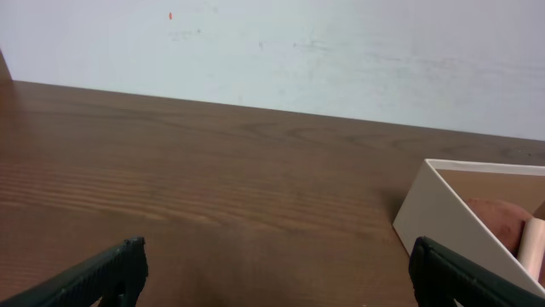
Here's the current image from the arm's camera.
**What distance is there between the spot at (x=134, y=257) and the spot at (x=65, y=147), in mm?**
~414 mm.

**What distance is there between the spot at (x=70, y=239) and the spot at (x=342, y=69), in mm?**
~511 mm.

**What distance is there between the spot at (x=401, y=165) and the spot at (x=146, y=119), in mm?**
~464 mm.

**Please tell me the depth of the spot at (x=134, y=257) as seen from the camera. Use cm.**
~8.9 cm.

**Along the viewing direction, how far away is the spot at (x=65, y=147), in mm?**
~405 mm.

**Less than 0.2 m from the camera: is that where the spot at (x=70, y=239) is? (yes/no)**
No.

